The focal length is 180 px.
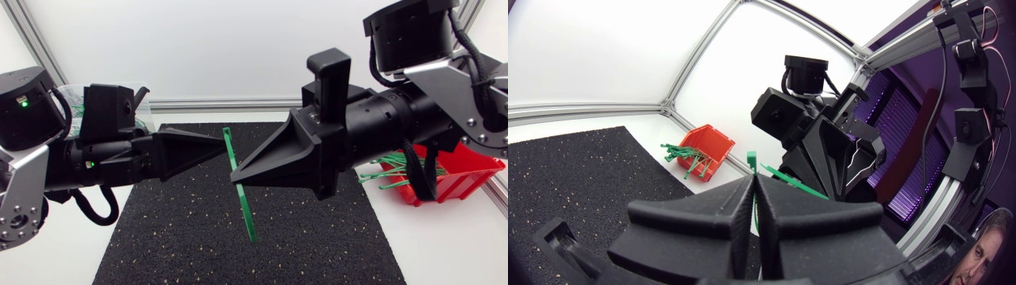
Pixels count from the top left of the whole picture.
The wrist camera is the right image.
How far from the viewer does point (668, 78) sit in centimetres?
77.9

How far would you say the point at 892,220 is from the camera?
2.087 metres

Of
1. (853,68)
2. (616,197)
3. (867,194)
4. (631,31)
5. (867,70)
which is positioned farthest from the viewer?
(867,194)

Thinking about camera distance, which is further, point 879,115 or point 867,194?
point 879,115

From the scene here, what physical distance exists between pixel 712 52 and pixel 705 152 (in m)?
0.489

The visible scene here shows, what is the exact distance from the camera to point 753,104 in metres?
0.818

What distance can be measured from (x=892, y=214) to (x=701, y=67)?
3.356m

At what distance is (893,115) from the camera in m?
2.140

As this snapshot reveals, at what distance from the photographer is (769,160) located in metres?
0.828

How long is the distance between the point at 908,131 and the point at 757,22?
2823mm

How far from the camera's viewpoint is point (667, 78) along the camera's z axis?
0.772 meters

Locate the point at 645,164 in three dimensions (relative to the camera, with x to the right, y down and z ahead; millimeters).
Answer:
(-308, 101, 432)

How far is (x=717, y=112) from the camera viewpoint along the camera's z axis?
84.6 cm

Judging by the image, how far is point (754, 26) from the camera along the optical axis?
2.563 feet

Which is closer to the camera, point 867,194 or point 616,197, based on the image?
point 616,197

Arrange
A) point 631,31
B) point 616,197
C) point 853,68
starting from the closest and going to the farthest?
point 616,197
point 631,31
point 853,68

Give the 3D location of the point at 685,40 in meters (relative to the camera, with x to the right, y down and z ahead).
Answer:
(-0.315, -0.404, 0.708)

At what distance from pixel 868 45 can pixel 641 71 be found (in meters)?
0.934

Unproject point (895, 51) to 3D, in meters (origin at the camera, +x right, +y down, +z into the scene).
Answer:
(0.494, -0.271, 0.442)

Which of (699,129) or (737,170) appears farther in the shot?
(737,170)

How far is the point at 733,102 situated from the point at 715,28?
394 mm

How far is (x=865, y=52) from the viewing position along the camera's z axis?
2.092 feet

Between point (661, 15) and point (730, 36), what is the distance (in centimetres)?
38.5
